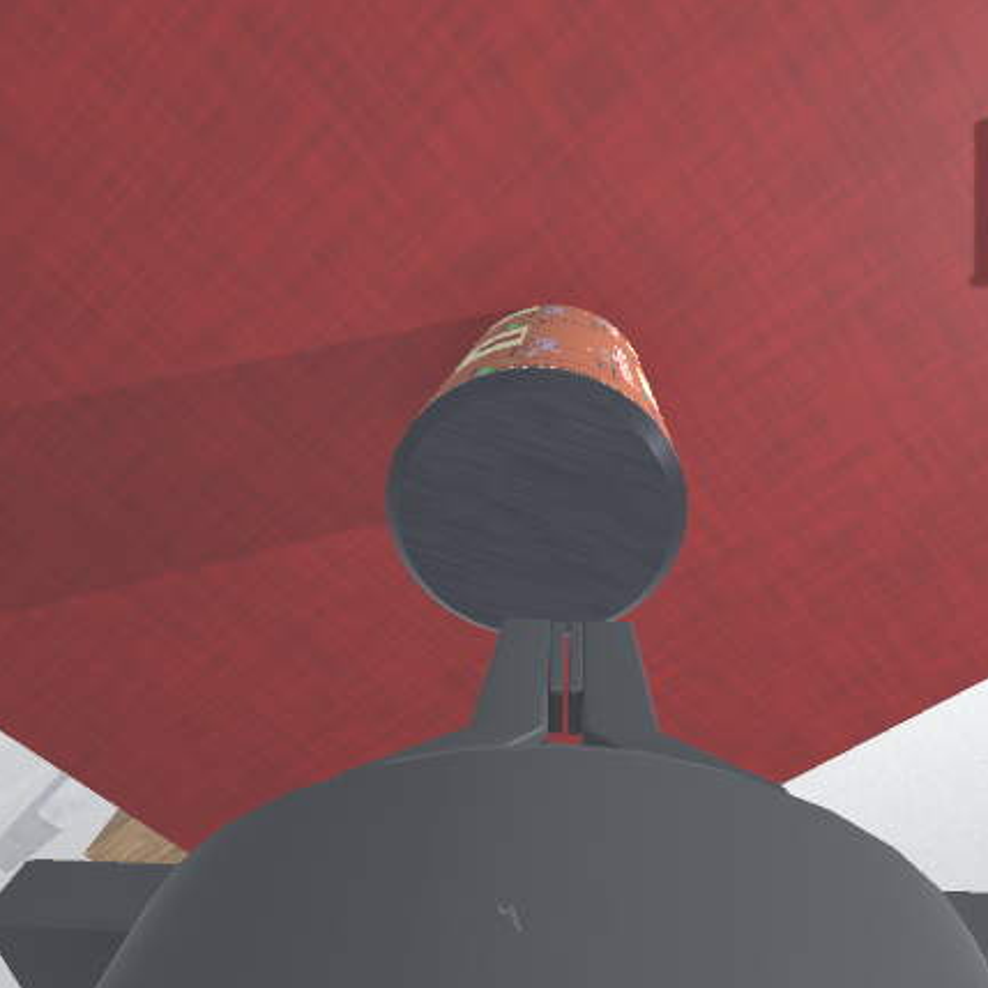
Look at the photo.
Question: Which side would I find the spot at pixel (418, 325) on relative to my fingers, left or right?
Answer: Left

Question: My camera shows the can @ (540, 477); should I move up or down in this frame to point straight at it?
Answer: Up

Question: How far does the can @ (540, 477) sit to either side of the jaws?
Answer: 0.7 cm to the left

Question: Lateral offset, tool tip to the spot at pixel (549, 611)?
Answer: 0.6 cm to the left

